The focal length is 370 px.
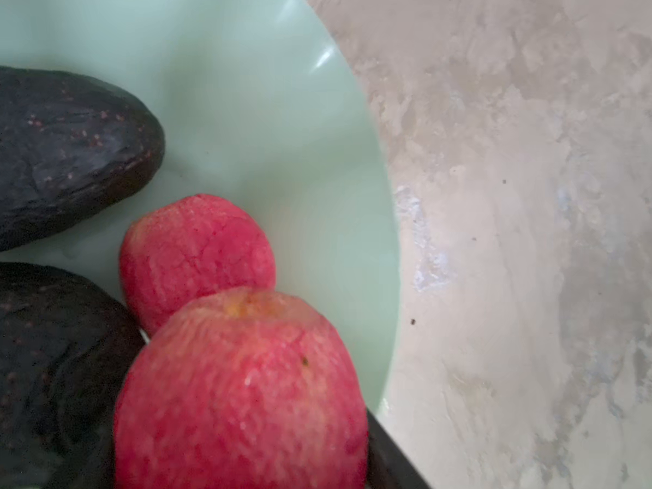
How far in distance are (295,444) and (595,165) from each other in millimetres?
302

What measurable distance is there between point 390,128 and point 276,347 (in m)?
0.171

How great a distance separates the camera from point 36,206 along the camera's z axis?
0.096 meters

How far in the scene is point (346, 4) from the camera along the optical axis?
0.210m

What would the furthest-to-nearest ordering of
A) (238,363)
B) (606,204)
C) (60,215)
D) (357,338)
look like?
(606,204) → (357,338) → (60,215) → (238,363)

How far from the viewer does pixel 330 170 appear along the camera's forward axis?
14.1 cm

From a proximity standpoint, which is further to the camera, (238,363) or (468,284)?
(468,284)

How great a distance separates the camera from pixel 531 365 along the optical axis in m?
0.255

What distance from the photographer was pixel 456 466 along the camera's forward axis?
0.225 m

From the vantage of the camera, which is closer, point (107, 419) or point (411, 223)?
point (107, 419)

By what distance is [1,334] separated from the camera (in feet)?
0.265

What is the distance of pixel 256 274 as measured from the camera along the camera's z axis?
124 millimetres

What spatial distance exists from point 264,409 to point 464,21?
26.2 centimetres

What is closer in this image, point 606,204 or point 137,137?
point 137,137

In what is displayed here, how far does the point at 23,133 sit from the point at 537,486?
11.83 inches

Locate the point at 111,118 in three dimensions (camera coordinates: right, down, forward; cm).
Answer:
(-7.1, -3.9, 10.7)

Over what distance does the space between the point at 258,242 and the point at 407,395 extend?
0.423 ft

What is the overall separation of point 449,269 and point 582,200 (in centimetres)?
11.9

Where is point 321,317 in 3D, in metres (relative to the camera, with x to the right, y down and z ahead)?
(-0.002, 0.016, 0.090)

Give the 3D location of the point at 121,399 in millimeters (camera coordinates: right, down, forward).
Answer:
(-44, 32, 74)

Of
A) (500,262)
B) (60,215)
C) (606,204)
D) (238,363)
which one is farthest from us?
(606,204)

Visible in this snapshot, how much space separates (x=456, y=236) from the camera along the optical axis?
236mm

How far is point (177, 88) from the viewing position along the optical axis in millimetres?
136
